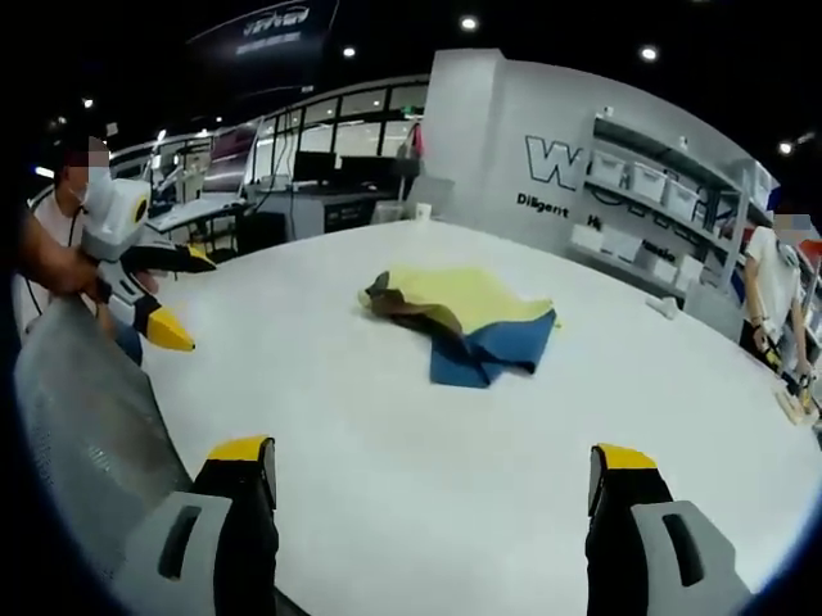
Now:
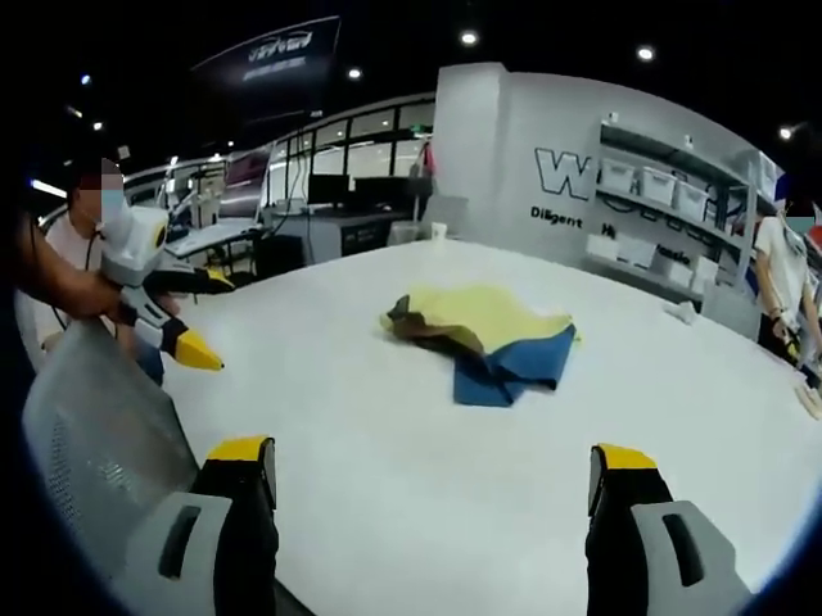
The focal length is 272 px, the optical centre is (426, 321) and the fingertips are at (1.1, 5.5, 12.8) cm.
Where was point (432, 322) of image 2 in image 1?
[411, 300]
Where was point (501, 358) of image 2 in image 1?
[480, 339]
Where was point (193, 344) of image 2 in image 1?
[164, 322]
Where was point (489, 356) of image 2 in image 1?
[468, 336]
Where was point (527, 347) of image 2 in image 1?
[506, 329]
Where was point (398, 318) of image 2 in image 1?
[377, 295]
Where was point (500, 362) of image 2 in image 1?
[478, 343]
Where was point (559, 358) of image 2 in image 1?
[538, 342]
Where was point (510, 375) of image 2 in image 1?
[488, 356]
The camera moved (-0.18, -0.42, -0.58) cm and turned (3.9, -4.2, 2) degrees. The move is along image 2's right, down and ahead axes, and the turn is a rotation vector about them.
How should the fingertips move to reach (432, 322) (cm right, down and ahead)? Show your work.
Match in image 1: (411, 300)
Lens distortion: small
Corrected for the turn = (411, 300) rotated by (-3.9, 4.2, -2) degrees = (431, 319)
Parallax in y = 319 - 322 = -3 px, too small to triangulate
Depth by eye ≈ 39.0 cm
Right of the camera = (x - centre x) × depth / focal length = (432 - 426) × 39.0 / 272 = 0.9 cm
Down from the camera = (y - centre y) × depth / focal length = (322 - 321) × 39.0 / 272 = 0.1 cm
Offset = (right, down, depth) - fingertips = (0.9, 0.1, 39.0) - (1.1, 5.5, 12.8) = (-0.2, -5.4, 26.2) cm
Between the fingers? no
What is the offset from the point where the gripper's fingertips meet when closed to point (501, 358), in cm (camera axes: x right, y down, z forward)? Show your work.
Match in image 1: (480, 339)
Lens distortion: small
Corrected for the turn = (480, 339) rotated by (-3.9, 4.2, -2) degrees = (502, 356)
Parallax in y = 356 - 358 = -2 px, too small to triangulate
Depth by eye ≈ 32.1 cm
Right of the camera ≈ 9.2 cm
Down from the camera ≈ 4.5 cm
Offset = (right, down, depth) - fingertips = (9.2, 4.5, 32.1) - (1.1, 5.5, 12.8) = (8.1, -1.0, 19.3) cm
Between the fingers? no
